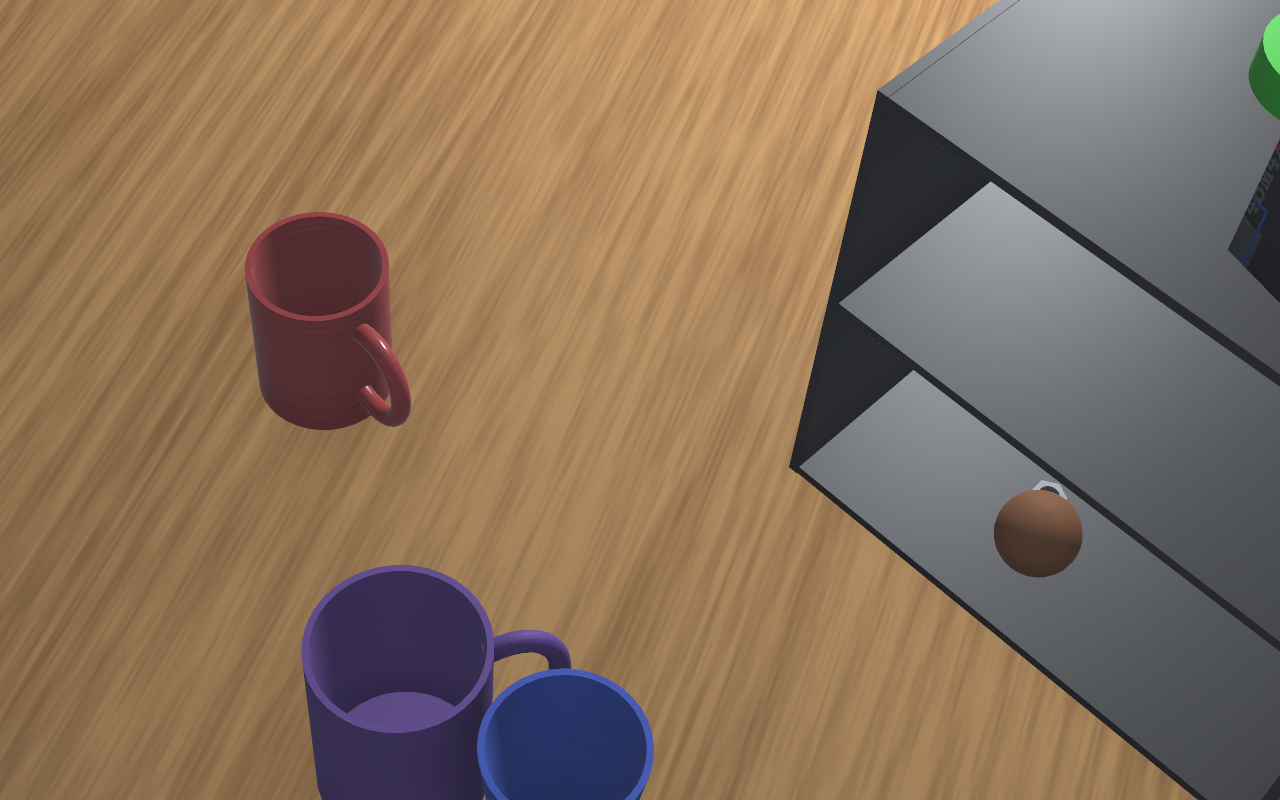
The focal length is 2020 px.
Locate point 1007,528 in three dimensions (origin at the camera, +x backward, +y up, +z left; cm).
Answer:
(-97.7, -6.2, -17.8)

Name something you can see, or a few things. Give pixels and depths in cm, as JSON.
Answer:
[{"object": "ball", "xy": [1038, 533], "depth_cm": 96.8}]

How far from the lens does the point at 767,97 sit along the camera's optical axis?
1.193 m

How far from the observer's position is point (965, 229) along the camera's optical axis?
0.956 meters

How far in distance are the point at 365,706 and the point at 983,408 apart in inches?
12.33

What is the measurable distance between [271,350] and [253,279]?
3.6 cm

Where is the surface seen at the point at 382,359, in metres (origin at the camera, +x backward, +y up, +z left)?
(-0.963, 0.019, 0.123)

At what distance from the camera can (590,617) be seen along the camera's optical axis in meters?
0.973

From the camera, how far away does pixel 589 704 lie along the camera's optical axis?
0.845 metres

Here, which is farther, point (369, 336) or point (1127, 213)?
point (369, 336)

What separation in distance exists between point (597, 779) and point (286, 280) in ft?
1.024

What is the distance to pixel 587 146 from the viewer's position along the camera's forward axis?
3.800 feet

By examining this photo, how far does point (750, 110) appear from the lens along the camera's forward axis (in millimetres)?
1185

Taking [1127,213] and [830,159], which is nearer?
[1127,213]

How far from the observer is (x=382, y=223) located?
43.78 inches

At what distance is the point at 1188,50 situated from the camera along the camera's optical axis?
2.779ft

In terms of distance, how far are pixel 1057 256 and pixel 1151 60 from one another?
132 mm

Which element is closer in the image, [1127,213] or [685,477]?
[1127,213]
